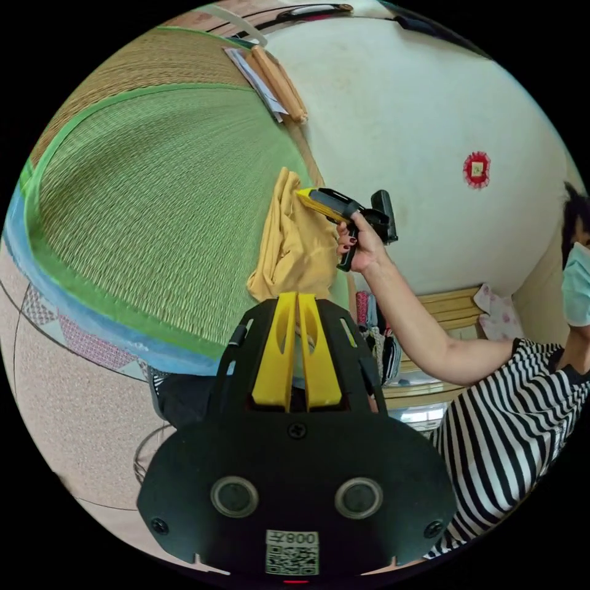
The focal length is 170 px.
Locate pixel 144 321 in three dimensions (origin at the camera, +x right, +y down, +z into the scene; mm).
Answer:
(-92, 13, 79)

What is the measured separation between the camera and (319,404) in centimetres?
6.1

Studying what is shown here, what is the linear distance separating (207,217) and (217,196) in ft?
0.105

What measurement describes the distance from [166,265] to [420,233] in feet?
4.430

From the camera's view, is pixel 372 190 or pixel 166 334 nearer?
pixel 166 334

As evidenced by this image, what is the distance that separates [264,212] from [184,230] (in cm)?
15.4

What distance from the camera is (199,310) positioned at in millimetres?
122

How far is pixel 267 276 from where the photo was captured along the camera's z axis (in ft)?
0.630

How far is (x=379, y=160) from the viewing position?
620 mm

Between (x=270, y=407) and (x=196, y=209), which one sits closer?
(x=270, y=407)

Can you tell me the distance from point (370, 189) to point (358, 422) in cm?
104.6

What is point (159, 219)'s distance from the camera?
9.1 cm

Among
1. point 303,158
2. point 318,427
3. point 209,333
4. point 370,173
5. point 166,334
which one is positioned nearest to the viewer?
point 318,427

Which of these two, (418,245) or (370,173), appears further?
(418,245)

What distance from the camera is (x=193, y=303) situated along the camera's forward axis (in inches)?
4.60

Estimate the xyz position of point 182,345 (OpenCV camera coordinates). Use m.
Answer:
(-0.080, 0.031, 0.103)

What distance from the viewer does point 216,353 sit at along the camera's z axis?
12.9cm

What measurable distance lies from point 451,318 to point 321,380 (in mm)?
1962

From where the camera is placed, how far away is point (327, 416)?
50 millimetres

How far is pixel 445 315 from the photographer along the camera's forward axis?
1333mm

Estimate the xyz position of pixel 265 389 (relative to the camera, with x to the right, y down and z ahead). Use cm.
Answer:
(-1.3, 3.6, 6.4)

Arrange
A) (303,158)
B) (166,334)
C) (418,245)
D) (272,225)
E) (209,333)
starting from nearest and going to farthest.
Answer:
1. (166,334)
2. (209,333)
3. (272,225)
4. (303,158)
5. (418,245)

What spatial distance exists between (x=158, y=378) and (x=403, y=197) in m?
1.374
